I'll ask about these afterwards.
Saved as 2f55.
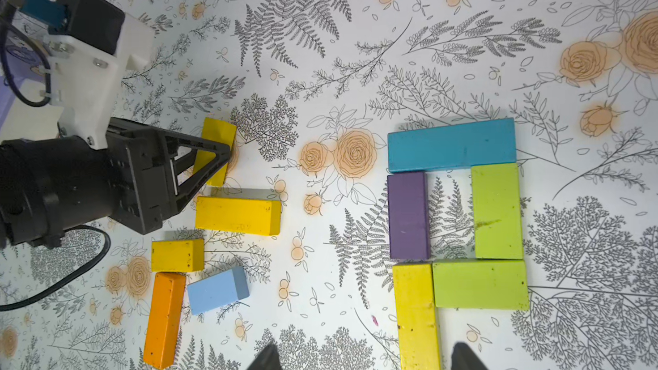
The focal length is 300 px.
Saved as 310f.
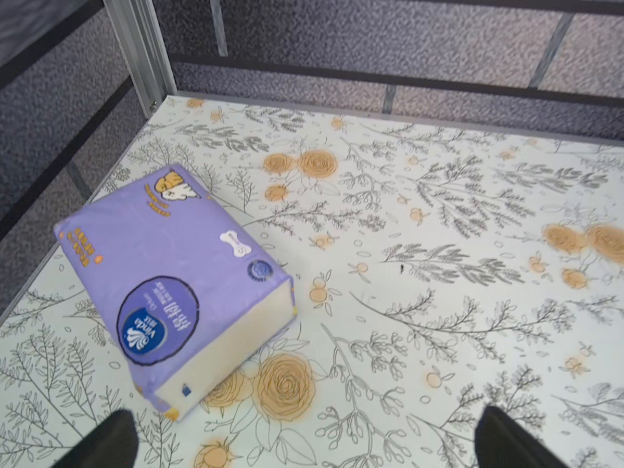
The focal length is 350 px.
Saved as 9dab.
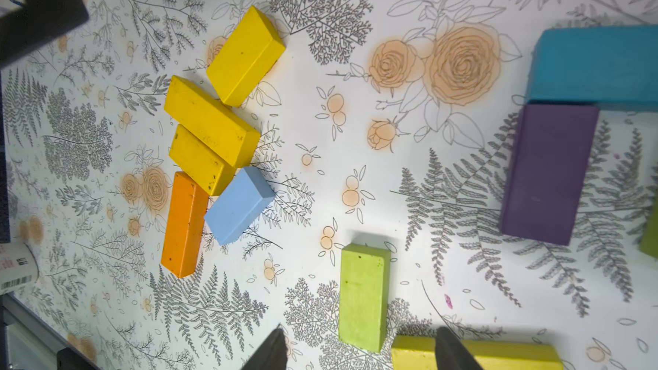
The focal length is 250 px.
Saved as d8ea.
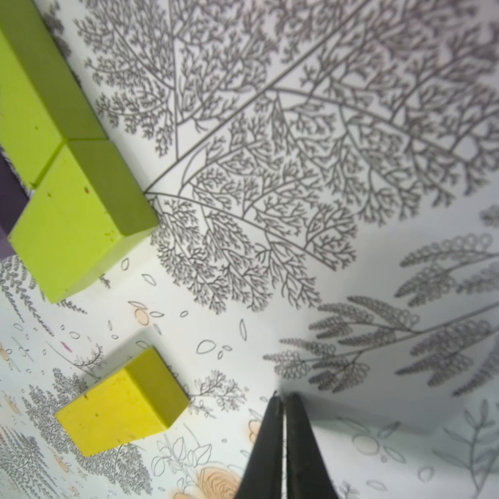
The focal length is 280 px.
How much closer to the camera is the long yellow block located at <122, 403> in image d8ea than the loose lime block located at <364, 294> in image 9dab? 0.043 m.
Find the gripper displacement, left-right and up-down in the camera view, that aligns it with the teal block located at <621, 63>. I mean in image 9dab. Right by 0.111 m, up by 0.089 m.
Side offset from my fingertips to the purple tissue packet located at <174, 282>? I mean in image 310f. Left by 0.071 m.
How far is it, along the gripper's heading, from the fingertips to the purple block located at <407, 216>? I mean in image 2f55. 0.133 m.
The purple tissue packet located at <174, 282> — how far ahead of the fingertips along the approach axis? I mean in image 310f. 0.102 m.
